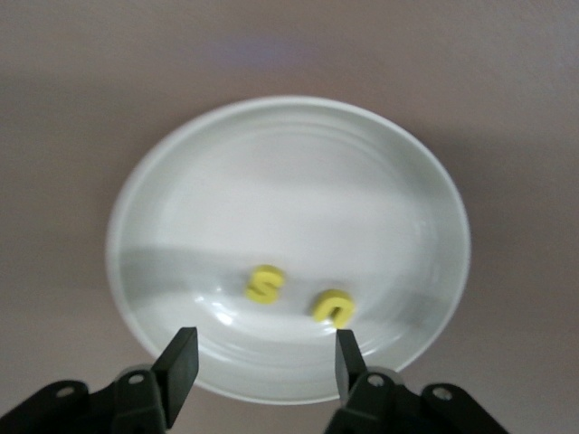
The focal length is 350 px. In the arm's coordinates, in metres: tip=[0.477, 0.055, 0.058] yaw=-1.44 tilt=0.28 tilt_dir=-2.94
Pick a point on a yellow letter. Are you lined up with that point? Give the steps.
Yellow letter: at (266, 280)
Going straight down, the gripper lands at: (270, 284)
Error right in the picture ≈ -0.003 m
Error up in the picture ≈ 0.002 m
Picture right, in the arm's axes = (cos(yaw), sin(yaw)) = (cos(-1.44), sin(-1.44)) = (0.130, -0.991)
Picture up, in the arm's axes = (-sin(yaw), cos(yaw)) = (0.991, 0.130)
Move = error right × picture right + error up × picture up = -0.003 × (0.130, -0.991) + 0.002 × (0.991, 0.130) = (0.002, 0.003) m
New position = tip + move = (0.477, 0.055) + (0.002, 0.003) = (0.479, 0.058) m
Length of the move = √(0.002² + 0.003²) = 0.004 m
Lined up (within 0.02 m)? 0.004 < 0.02, so yes
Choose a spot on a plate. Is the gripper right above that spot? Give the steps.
Plate: at (310, 187)
Going straight down, the gripper lands at: (270, 284)
Error right in the picture ≈ 0.024 m
Error up in the picture ≈ 0.059 m
Picture right, in the arm's axes = (cos(yaw), sin(yaw)) = (cos(-1.44), sin(-1.44)) = (0.130, -0.991)
Picture up, in the arm's axes = (-sin(yaw), cos(yaw)) = (0.991, 0.130)
Move = error right × picture right + error up × picture up = 0.024 × (0.130, -0.991) + 0.059 × (0.991, 0.130) = (0.062, -0.016) m
New position = tip + move = (0.477, 0.055) + (0.062, -0.016) = (0.539, 0.039) m
Length of the move = √(0.062² + (-0.016)²) = 0.064 m
Lined up (within 0.02 m)? 0.064 ≥ 0.02, so no
